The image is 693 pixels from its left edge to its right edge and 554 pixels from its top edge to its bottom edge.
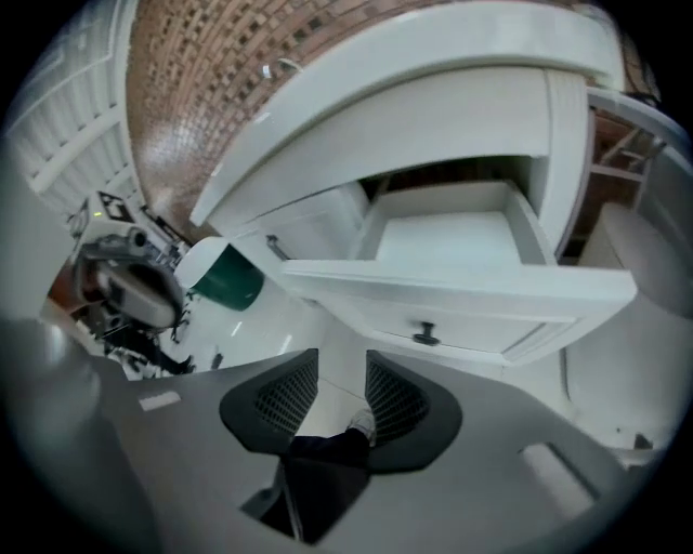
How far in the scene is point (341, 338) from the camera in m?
0.775

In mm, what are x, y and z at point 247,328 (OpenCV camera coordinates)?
(-806, 479, 1188)

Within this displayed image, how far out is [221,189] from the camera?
1.031ft

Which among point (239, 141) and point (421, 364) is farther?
point (239, 141)

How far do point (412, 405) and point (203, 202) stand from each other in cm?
64.8

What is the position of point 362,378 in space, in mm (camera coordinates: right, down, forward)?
(71, 459, 619)

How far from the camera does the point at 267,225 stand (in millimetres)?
443

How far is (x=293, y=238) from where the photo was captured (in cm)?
44.9

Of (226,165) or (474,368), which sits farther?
(474,368)

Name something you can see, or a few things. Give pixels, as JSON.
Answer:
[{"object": "small dark knob", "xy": [425, 337]}]

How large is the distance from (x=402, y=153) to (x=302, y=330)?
95.5 cm

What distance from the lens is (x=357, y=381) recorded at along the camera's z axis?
2.033 ft

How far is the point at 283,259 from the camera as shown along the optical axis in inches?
21.75

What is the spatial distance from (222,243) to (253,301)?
58.3 cm

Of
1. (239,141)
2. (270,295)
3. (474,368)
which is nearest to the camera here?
(239,141)

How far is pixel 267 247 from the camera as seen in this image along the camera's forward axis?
560mm

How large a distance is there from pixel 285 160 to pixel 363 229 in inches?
7.60

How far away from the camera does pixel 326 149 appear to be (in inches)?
8.25
